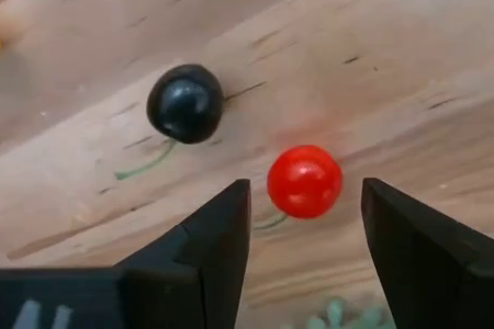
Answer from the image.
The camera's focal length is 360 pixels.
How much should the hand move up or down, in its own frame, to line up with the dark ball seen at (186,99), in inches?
The gripper should go 1.1 in up.
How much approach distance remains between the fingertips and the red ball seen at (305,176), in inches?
Around 0.3 in forward.
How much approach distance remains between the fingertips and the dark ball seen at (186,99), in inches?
Around 0.4 in forward.
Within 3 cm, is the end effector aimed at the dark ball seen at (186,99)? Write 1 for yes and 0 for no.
0
